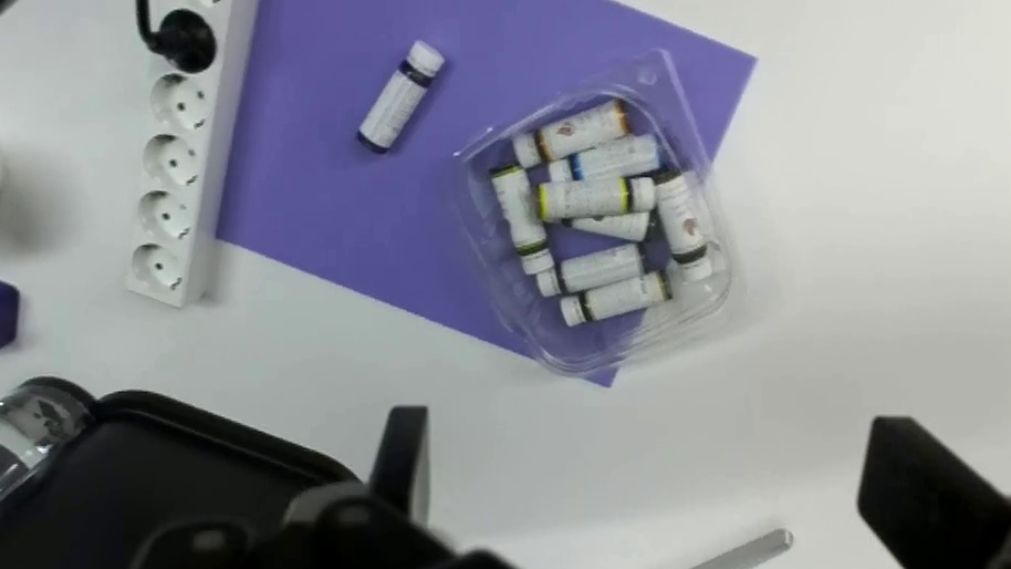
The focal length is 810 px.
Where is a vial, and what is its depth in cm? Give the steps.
Position in the image: (409, 82)
Opposite edges: (368, 148), (432, 47)
Size in pixels = sqrt((432 - 368)^2 + (148 - 47)^2) = 120 px
Physical size ≈ 7.9 cm
Depth = focal length * physical size / size in pixels = 810 * 7.9 / 120 = 53.3 cm
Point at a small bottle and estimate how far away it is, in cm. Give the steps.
Position in the image: (631, 296)
Opposite edges: (562, 315), (669, 283)
Size in pixels = sqrt((669 - 562)^2 + (315 - 283)^2) = 112 px
Physical size ≈ 7.9 cm
Depth = focal length * physical size / size in pixels = 810 * 7.9 / 112 = 57.1 cm
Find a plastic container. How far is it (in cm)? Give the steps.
Position in the image: (581, 351)
Opposite edges: (480, 272), (712, 181)
Size in pixels = sqrt((712 - 480)^2 + (272 - 181)^2) = 249 px
Physical size ≈ 17.7 cm
Depth = focal length * physical size / size in pixels = 810 * 17.7 / 249 = 57.6 cm
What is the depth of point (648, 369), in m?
0.629
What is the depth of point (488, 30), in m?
0.538
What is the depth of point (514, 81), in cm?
54.9
